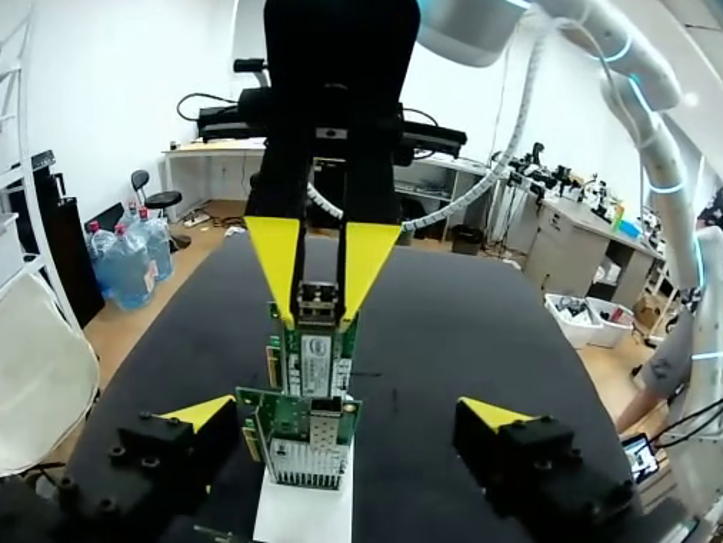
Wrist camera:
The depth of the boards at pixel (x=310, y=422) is 138 mm.
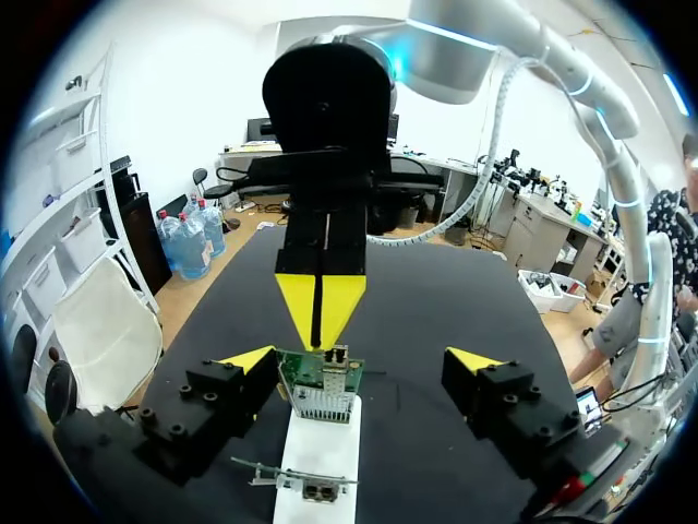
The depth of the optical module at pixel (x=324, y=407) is 178 mm.
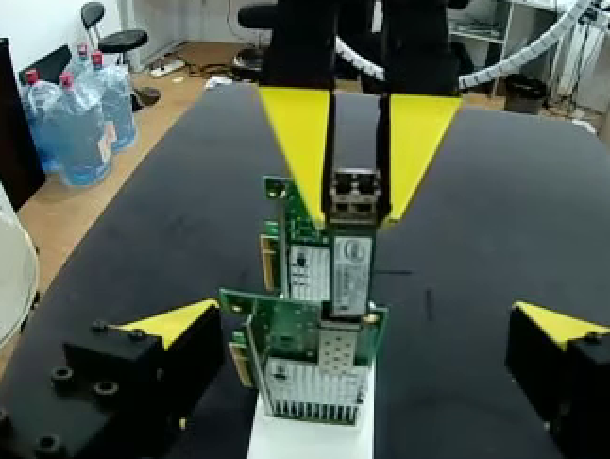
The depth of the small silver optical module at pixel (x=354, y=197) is 130 mm.
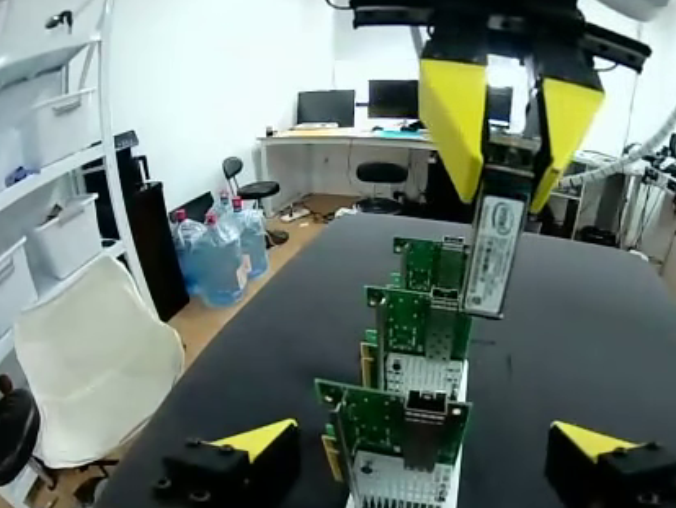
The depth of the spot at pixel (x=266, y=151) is 2927 mm.
